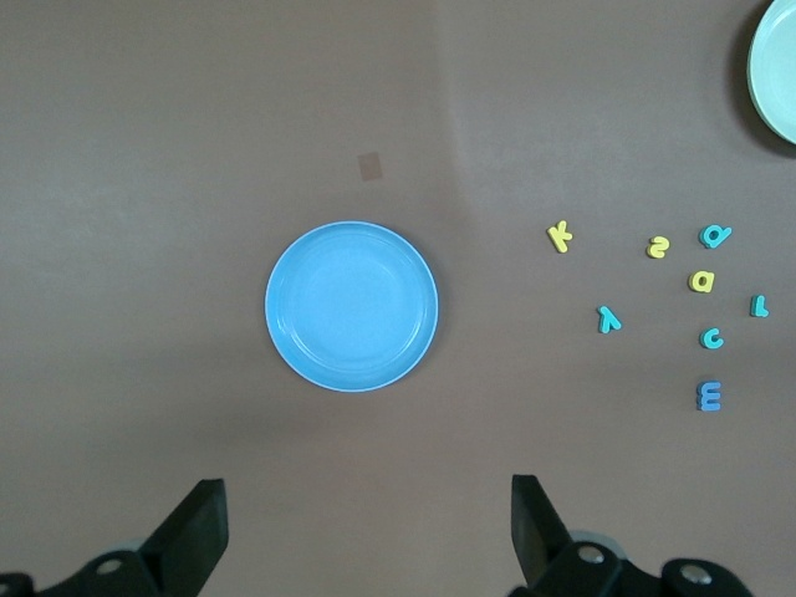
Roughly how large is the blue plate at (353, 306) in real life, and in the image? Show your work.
Physical span ≈ 19.8 cm
Edge pixels: (265, 307), (438, 307)
Span in pixels = 438 - 265 = 173 px
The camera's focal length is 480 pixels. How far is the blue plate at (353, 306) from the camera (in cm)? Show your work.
Depth = focal length × physical span / span in pixels = 480 × 19.8 / 173 = 54.9 cm
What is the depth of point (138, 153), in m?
0.549
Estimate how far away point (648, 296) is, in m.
0.579
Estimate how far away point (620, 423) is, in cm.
59.7
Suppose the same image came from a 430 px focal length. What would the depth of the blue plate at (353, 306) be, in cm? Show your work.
Depth = focal length × physical span / span in pixels = 430 × 19.8 / 173 = 49.2 cm
